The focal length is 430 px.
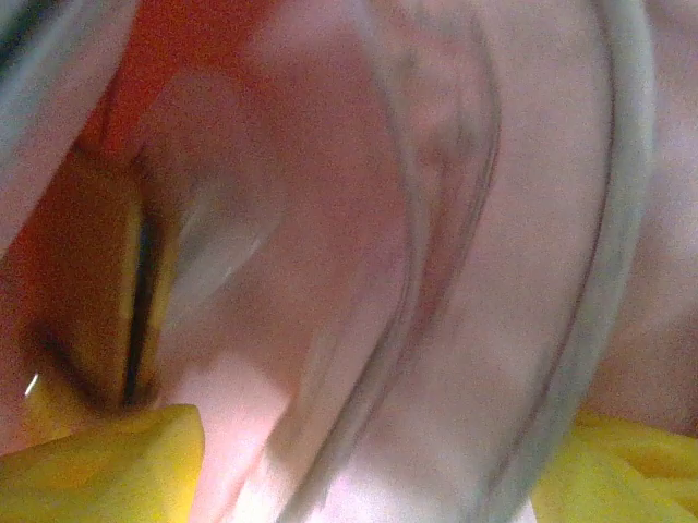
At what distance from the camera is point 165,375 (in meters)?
0.103

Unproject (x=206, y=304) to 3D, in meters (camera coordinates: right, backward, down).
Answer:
(-0.034, -0.103, 0.009)

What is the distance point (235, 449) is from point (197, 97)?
0.083m

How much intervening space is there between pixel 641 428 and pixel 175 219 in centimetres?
10.3

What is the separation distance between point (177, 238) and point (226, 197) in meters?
0.015

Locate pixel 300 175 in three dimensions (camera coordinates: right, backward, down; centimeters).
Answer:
(-1.1, -9.9, -2.1)

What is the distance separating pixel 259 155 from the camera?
10.0 centimetres

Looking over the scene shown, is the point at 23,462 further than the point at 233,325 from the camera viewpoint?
No

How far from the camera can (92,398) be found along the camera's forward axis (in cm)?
9.6

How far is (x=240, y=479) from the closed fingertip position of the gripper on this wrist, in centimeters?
3.3

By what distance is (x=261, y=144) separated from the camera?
0.100m

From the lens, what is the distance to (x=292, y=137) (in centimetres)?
9.8

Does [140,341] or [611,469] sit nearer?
[611,469]

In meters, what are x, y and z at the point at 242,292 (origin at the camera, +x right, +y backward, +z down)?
(-0.025, -0.102, 0.006)

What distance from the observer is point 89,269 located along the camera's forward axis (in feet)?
0.307

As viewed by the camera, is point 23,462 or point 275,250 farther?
point 275,250

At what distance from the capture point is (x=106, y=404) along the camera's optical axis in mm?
95

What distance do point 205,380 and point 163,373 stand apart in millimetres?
11

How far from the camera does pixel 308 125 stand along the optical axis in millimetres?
97

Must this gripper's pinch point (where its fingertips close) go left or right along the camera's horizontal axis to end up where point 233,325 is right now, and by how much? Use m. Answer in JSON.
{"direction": "left", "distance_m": 0.029}

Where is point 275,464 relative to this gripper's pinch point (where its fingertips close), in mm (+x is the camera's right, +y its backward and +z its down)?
(-19, -5, 11)

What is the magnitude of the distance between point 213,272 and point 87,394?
3.9 centimetres

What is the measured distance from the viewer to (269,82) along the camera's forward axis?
0.098m
